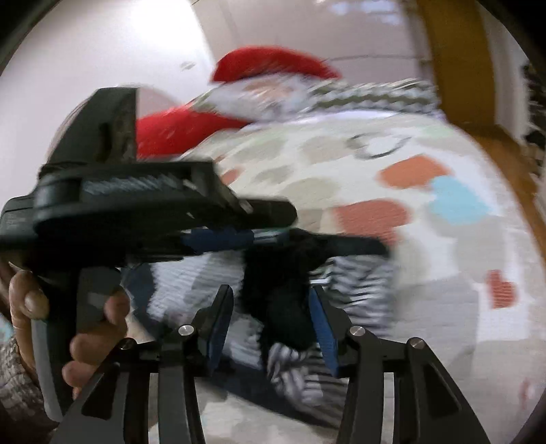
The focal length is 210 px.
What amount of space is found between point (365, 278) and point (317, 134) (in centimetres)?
38.7

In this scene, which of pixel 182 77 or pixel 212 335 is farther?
pixel 182 77

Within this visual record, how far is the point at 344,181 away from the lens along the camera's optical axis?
0.27m

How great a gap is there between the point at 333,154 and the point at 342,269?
0.836ft

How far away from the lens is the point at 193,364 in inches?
2.45

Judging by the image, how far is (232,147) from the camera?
53.0 centimetres

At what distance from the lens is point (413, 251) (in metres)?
0.16

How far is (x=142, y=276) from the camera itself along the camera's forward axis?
0.23 m

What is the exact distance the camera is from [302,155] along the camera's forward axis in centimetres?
36.9

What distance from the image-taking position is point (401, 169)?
0.24m

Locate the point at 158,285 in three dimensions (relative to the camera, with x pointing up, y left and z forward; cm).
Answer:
(-5.9, 13.2, 22.0)

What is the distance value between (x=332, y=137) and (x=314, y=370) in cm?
41.4

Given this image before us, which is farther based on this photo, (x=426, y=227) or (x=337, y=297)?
(x=426, y=227)

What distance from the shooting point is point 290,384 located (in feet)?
0.36

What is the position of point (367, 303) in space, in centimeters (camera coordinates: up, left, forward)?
(-4.9, -7.0, 13.4)

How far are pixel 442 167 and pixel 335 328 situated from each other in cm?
28.7

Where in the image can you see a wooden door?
(457,51)

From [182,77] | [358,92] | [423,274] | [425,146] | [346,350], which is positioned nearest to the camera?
[346,350]
